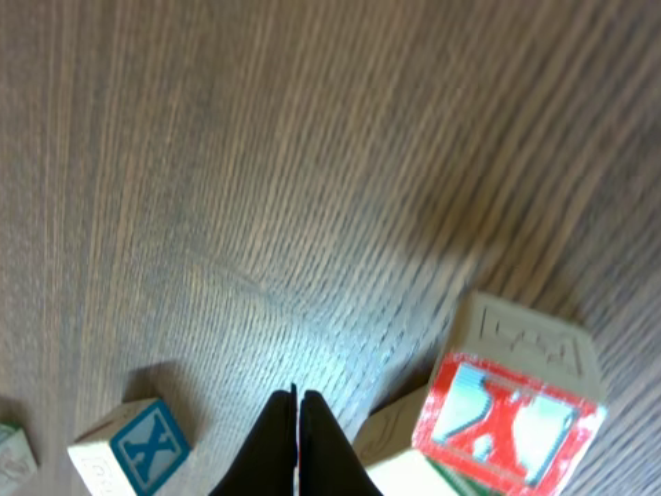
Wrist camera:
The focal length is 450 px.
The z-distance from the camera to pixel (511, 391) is 3.6 inches.
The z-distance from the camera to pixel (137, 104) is 5.5 inches.
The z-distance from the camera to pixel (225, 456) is 7.0 inches.
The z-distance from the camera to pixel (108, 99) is 5.6 inches.
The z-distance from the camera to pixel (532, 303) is 4.5 inches.
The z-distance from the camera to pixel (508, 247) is 4.4 inches.
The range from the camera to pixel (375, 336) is 5.3 inches.
